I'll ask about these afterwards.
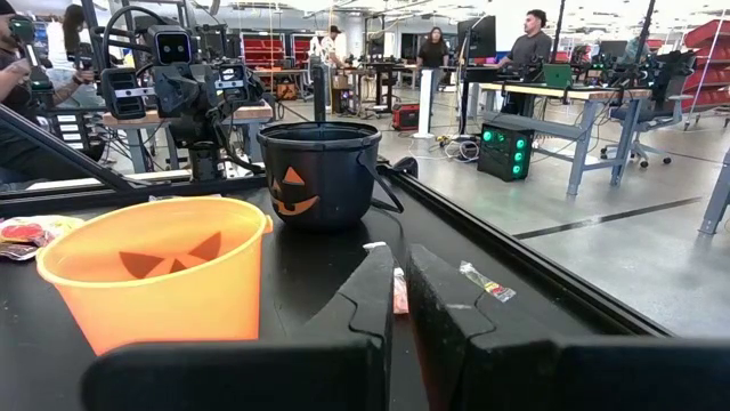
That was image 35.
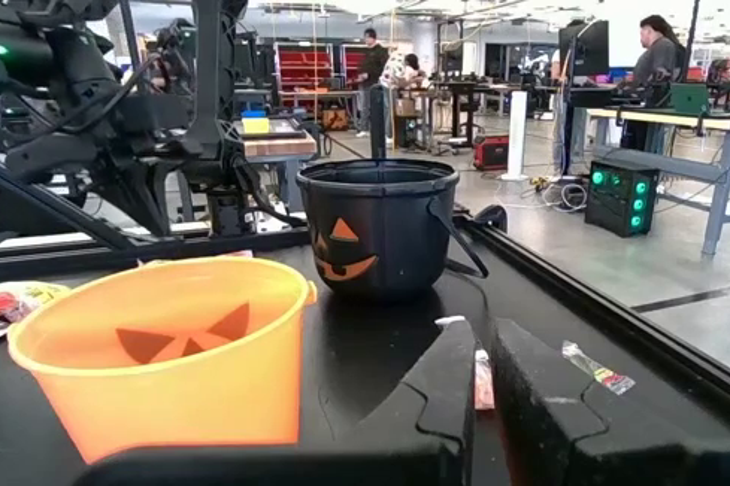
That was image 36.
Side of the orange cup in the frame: left.
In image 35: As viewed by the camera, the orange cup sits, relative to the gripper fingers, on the left.
